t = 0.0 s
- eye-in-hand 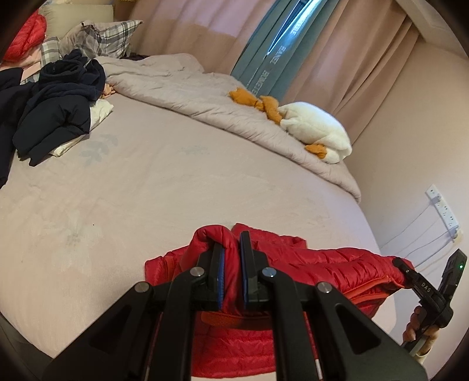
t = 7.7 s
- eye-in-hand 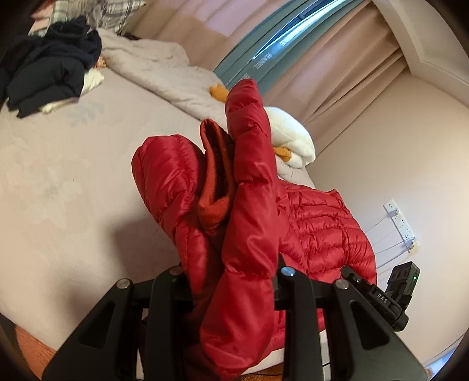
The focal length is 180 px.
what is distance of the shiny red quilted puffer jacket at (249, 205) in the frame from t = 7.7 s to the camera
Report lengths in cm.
Looks like 7.3 cm.
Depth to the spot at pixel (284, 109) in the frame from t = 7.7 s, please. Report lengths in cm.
Roughly 141.7 cm.
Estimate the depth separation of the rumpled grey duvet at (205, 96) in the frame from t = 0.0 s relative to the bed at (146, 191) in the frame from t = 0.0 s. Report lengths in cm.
Depth difference is 37.7 cm.
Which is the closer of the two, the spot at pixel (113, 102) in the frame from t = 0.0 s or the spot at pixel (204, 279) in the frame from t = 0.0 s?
the spot at pixel (204, 279) in the frame from t = 0.0 s
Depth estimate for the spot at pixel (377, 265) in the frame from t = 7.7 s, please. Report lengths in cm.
Depth: 79.4 cm.
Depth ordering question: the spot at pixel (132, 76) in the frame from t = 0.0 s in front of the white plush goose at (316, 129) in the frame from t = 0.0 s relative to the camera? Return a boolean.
True
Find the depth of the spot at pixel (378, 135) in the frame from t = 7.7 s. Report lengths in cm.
Close to 116.2 cm.
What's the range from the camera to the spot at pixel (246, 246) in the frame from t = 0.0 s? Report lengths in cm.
Its depth is about 9.6 cm.
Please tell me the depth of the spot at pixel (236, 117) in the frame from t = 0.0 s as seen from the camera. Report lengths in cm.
Roughly 70.6 cm from the viewpoint.
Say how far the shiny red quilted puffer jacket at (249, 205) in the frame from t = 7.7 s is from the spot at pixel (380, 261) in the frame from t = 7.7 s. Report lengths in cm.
123.6 cm or so.
